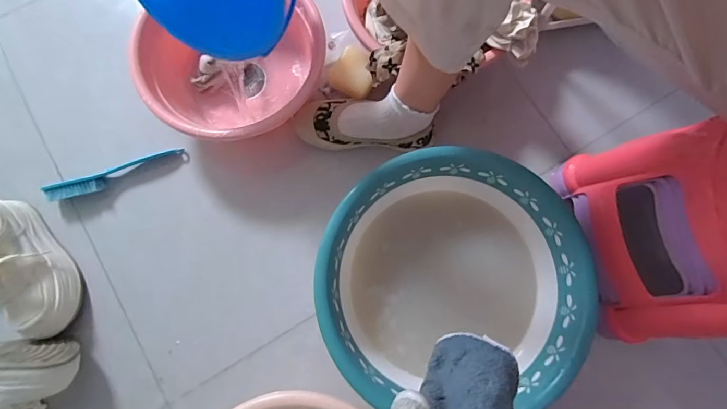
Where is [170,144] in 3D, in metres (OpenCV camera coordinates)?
(-0.375, -0.117, 0.757)

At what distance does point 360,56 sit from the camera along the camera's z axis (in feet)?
2.145

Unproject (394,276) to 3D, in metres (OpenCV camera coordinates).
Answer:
(0.047, 0.112, 0.603)

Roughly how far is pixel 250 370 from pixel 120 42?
670 millimetres

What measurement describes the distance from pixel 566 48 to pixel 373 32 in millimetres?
357

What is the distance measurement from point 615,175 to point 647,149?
5.3 cm

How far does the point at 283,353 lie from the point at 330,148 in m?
0.349

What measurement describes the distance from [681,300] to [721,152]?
18.1 centimetres

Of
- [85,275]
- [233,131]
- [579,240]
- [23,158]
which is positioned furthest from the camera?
[23,158]

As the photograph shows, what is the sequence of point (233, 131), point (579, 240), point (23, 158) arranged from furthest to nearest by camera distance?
point (23, 158) > point (233, 131) > point (579, 240)

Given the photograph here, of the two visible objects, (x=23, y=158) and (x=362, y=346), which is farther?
(x=23, y=158)

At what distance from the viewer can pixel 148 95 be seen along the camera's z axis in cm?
59.1

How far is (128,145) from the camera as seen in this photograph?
2.481 ft

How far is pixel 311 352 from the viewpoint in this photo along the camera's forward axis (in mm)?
623

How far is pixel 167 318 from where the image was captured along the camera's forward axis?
63.5 cm

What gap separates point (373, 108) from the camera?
0.634m

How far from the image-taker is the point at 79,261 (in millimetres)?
655

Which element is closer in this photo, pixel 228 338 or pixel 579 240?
pixel 579 240

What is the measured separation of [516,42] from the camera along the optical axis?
0.578 meters

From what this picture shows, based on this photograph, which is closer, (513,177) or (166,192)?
(513,177)

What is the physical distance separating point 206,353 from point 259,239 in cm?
20.0

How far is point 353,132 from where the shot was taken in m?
0.638

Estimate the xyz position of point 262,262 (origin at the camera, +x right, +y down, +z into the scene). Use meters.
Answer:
(-0.175, 0.100, 0.677)
